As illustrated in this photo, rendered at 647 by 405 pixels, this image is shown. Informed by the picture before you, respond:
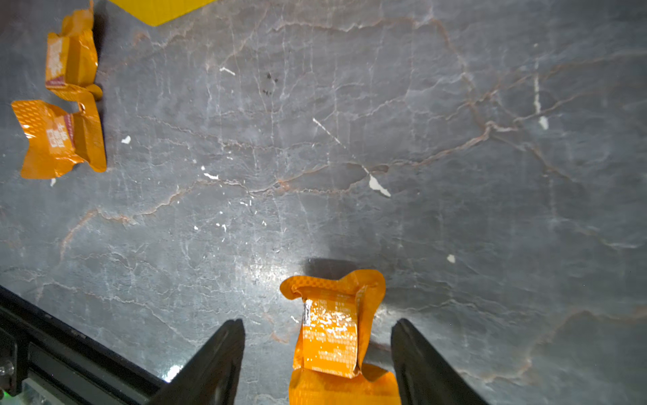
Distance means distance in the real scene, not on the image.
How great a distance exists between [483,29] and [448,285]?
130 millimetres

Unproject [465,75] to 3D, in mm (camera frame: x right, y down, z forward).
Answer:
(80, -64, 122)

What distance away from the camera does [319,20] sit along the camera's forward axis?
145 millimetres

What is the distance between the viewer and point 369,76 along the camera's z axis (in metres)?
0.137

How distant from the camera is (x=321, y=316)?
132mm

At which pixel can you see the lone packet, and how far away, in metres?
[332,336], 0.131 metres

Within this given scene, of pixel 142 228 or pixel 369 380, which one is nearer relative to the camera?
pixel 369 380

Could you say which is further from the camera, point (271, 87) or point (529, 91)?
point (271, 87)

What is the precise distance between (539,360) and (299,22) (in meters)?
0.228

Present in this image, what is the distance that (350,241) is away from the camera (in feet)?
0.473

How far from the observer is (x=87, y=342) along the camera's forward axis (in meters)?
0.232

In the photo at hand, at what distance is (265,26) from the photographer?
0.157m

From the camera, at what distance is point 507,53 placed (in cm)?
11.6

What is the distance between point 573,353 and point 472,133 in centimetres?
11.4

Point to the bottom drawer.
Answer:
(157,10)

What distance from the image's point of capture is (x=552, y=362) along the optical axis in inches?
4.52

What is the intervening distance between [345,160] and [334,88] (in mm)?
44

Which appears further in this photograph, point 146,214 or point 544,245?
point 146,214

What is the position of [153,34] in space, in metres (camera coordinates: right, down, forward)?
(-0.137, -0.130, 0.188)
